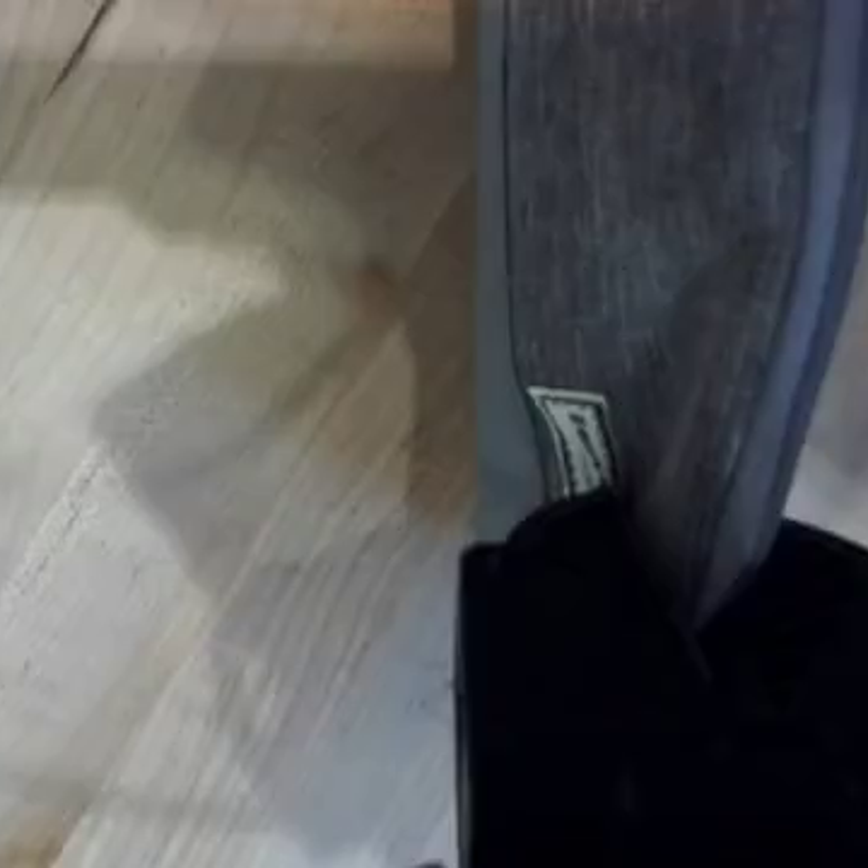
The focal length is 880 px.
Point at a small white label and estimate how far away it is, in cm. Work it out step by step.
Position in the image: (575, 411)
Edges: (565, 391), (597, 489)
Apparent size = sqrt((597 - 565)**2 + (489 - 391)**2) = 103 px
Actual size ~ 2.2 cm
Distance = focal length * actual size / apparent size = 880 * 2.2 / 103 = 18.8 cm
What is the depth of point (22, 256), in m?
0.204
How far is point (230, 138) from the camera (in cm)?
21.1
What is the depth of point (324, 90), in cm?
21.5
